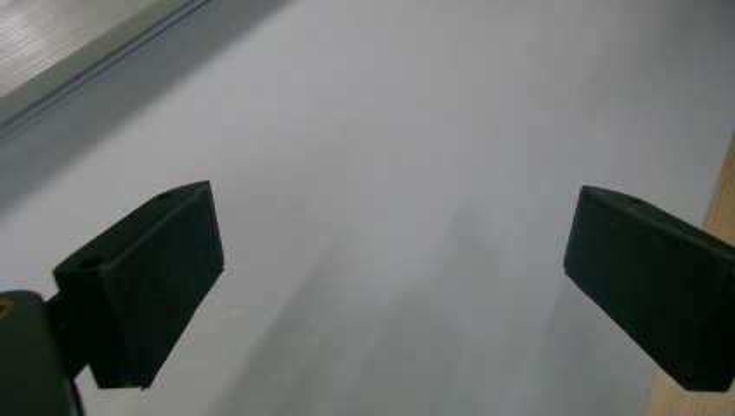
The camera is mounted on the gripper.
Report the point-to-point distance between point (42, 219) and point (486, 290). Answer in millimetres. It's about 174 millimetres.
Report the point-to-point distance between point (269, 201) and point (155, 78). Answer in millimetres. It's about 101 millimetres.
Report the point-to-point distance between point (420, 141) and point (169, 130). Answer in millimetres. It's about 115 millimetres.
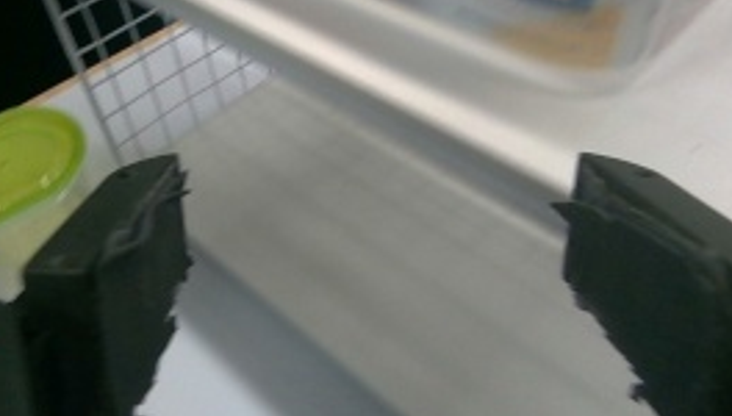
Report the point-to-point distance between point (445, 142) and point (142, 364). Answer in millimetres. It's about 105 millimetres.
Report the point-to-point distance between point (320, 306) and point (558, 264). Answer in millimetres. It's about 138 millimetres.
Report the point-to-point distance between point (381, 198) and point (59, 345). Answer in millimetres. It's about 323 millimetres.
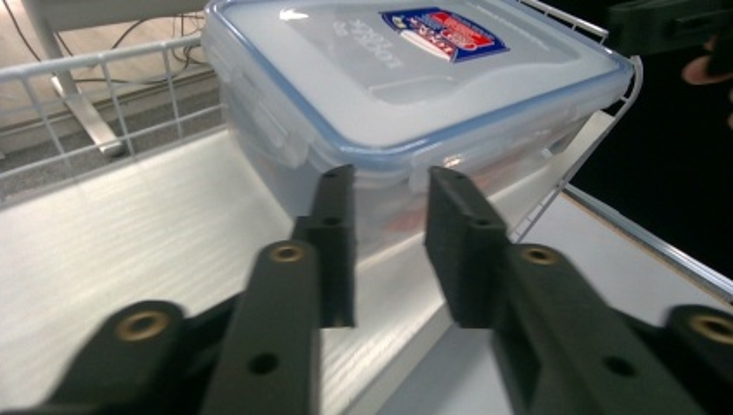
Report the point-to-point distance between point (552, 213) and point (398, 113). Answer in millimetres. It's about 446 millimetres.
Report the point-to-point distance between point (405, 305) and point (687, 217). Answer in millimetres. It's about 893 millimetres.
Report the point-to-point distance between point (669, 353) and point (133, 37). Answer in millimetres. It's about 2363 millimetres.
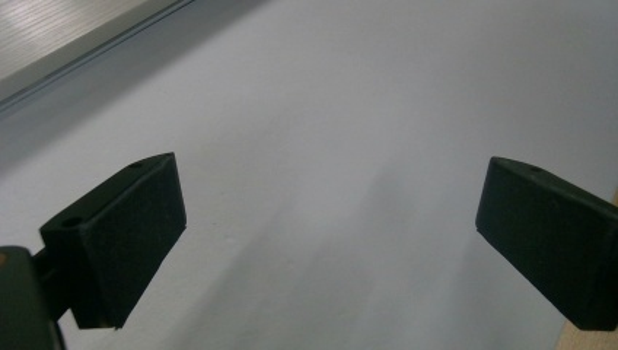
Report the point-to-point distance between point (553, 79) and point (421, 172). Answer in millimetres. It's about 112 millimetres.
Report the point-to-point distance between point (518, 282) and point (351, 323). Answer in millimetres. It's about 70 millimetres.
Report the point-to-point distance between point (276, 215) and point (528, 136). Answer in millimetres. It's about 137 millimetres.
